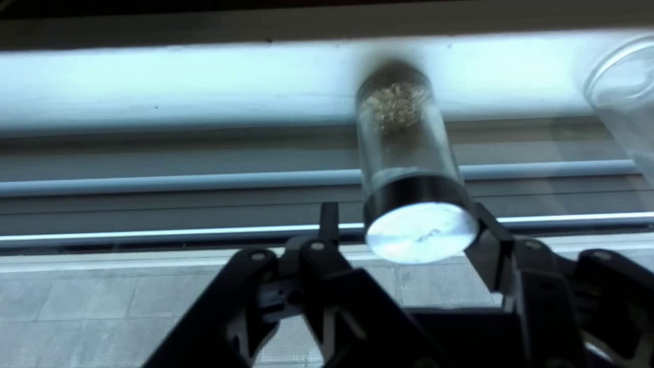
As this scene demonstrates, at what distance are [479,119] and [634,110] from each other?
0.072 meters

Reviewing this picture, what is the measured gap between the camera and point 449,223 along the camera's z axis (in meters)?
0.141

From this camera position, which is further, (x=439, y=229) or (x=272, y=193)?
(x=272, y=193)

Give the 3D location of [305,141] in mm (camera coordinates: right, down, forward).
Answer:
(-15, -26, 224)

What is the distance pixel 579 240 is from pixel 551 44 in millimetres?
118

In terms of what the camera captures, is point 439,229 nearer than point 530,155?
Yes

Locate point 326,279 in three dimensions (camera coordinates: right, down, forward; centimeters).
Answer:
(-0.1, 2.5, 9.9)

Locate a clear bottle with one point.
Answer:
(409, 148)

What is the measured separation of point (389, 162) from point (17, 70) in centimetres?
19.0

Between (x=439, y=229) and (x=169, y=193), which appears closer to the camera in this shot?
(x=439, y=229)

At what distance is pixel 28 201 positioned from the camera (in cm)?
21.1

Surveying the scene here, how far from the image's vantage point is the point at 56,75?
191 mm

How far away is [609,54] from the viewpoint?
0.190 metres

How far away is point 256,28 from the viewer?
7.32 inches

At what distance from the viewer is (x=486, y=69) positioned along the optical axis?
19.5cm

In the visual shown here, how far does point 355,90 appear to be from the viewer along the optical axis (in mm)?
204

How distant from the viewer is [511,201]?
0.723ft

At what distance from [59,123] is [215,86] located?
97 mm
